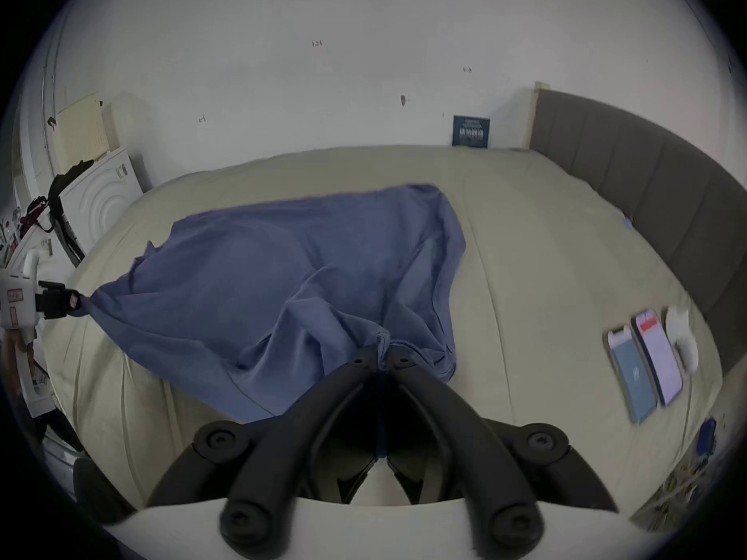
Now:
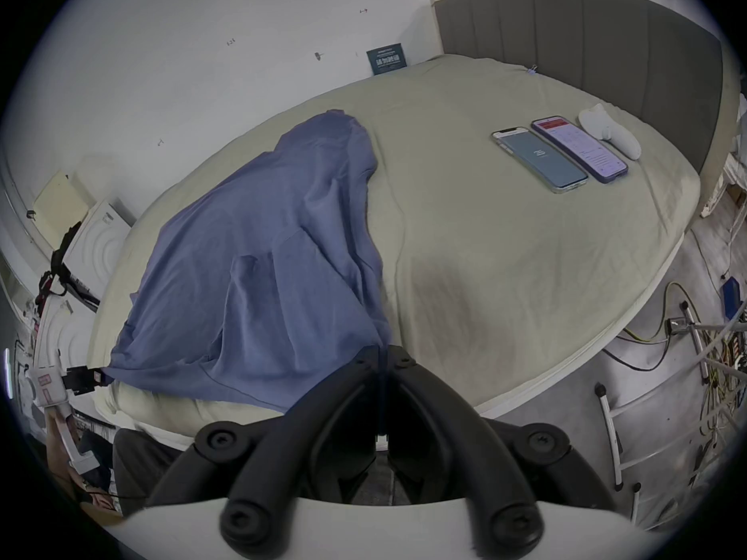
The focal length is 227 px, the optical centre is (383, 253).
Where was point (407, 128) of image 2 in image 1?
[528, 291]
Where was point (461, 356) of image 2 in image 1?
out of view
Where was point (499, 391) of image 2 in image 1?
out of view
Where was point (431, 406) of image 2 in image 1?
on the gripper
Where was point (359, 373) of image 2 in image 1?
on the gripper
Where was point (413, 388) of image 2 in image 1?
on the gripper
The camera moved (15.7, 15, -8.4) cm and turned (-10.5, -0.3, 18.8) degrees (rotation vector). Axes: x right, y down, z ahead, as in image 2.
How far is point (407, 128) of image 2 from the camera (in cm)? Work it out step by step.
In image 1: (528, 291)
Lens distortion: too large to triangulate
Depth by eye ≈ 35.0 cm
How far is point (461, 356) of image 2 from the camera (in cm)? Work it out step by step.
In image 1: out of view, so can't triangulate
Depth by eye ≈ 14.5 cm
